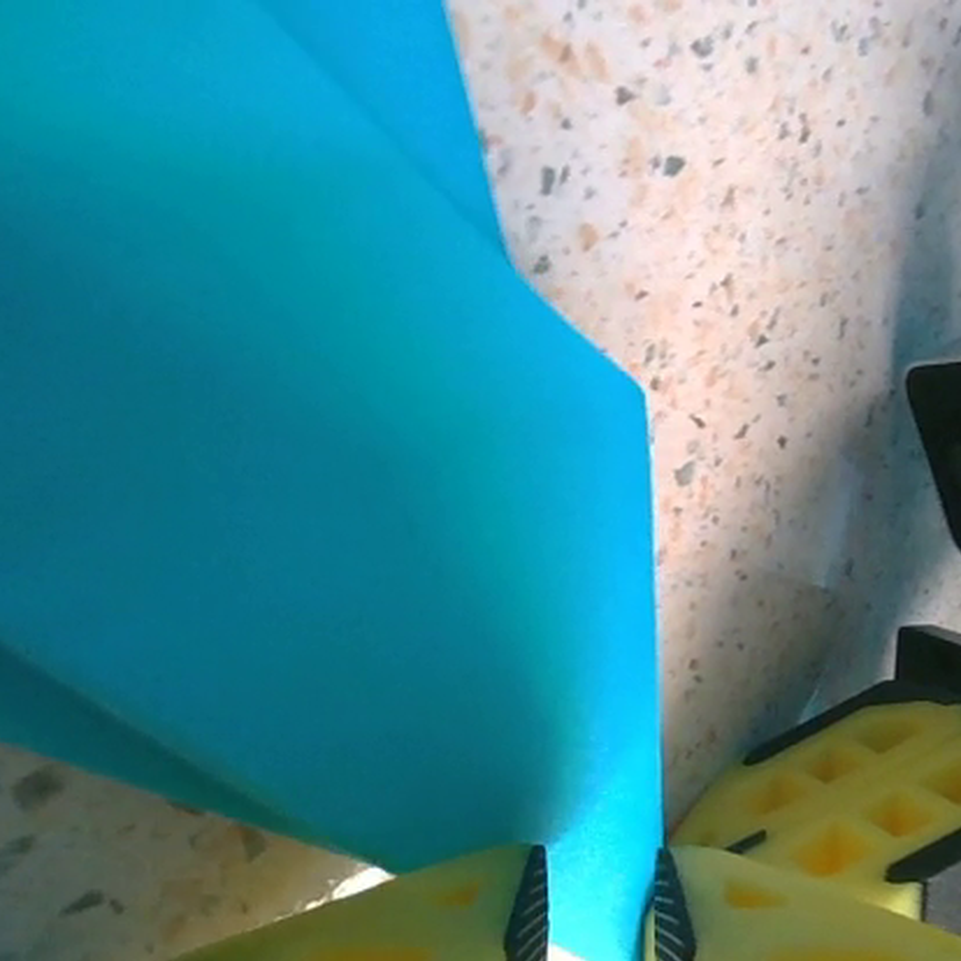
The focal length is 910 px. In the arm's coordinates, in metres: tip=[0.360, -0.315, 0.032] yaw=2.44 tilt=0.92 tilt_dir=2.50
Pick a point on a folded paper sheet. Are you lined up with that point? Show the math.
Folded paper sheet: pixel (265, 465)
Going straight down, the gripper lands at: (459, 806)
Offset right in the image ≈ -0.015 m
Offset up in the image ≈ 0.045 m
Image right, in the arm's axes = (cos(yaw), sin(yaw)) = (cos(2.44), sin(2.44)) = (-0.764, 0.645)
Image up, in the arm's axes = (-sin(yaw), cos(yaw)) = (-0.645, -0.764)
Move = offset right × image right + offset up × image up = -0.015 × (-0.764, 0.645) + 0.045 × (-0.645, -0.764) = (-0.018, -0.044) m
New position = tip + move = (0.360, -0.315) + (-0.018, -0.044) = (0.342, -0.359) m
Length of the move = √((-0.018)² + (-0.044)²) = 0.048 m
Lined up (within 0.02 m)? 0.048 ≥ 0.02, so no
